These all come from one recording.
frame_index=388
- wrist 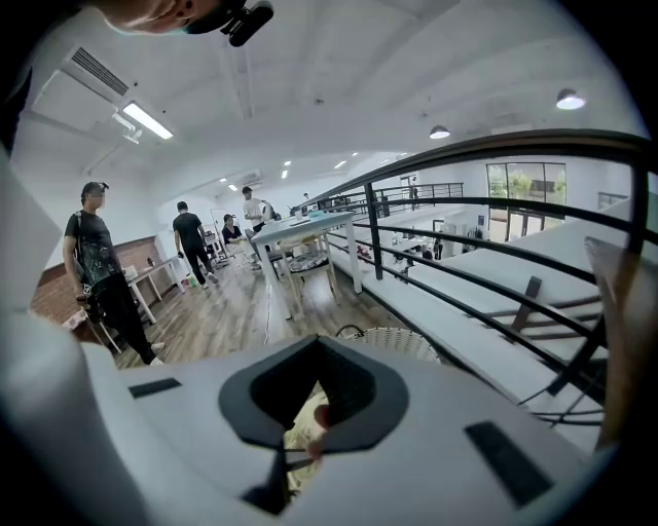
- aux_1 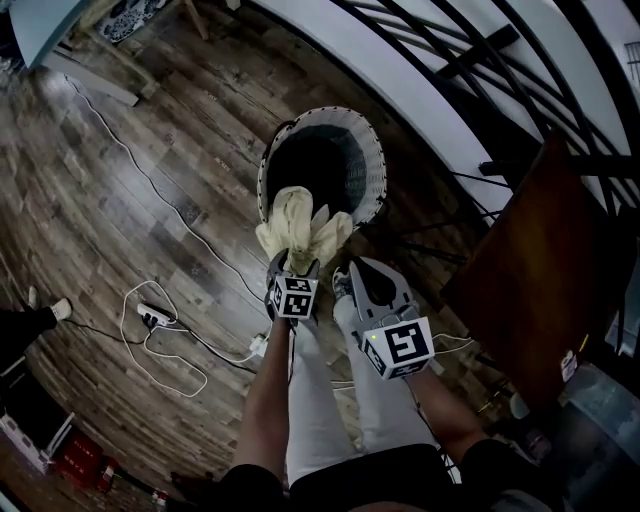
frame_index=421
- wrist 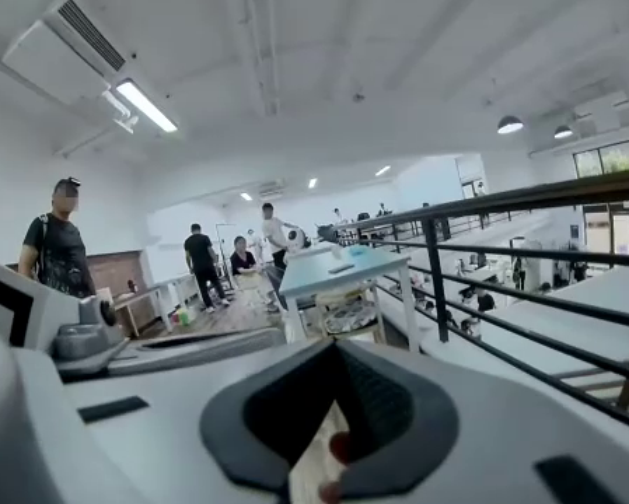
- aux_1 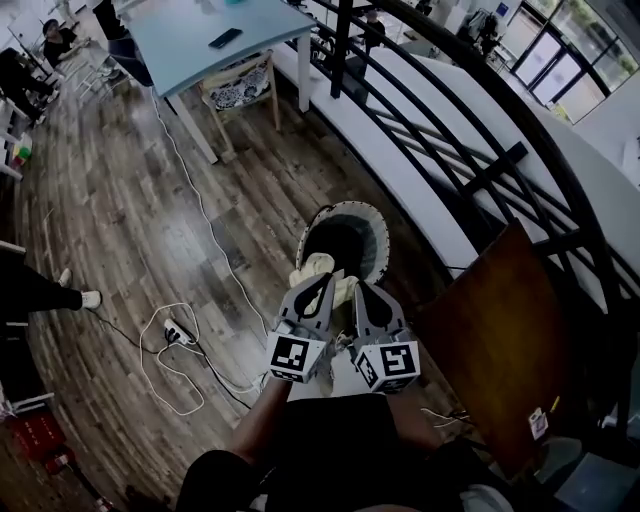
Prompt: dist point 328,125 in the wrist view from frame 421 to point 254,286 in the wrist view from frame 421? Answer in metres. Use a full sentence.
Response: Going straight from point 328,125 in the wrist view from frame 421 to point 254,286 in the wrist view from frame 421 covers 3.05 meters.

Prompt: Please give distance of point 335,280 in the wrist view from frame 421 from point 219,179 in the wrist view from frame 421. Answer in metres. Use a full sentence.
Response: Point 219,179 in the wrist view from frame 421 lies at a distance from point 335,280 in the wrist view from frame 421 of about 3.28 meters.

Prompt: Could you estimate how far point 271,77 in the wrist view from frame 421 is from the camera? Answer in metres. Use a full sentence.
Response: Point 271,77 in the wrist view from frame 421 appears at a camera distance of 2.51 meters.

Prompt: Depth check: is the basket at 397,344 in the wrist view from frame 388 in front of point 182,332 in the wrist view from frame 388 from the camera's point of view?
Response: yes

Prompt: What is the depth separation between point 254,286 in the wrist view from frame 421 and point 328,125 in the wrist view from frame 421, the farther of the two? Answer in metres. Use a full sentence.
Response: Measured from the camera, point 328,125 in the wrist view from frame 421 sits behind point 254,286 in the wrist view from frame 421 by 0.51 meters.

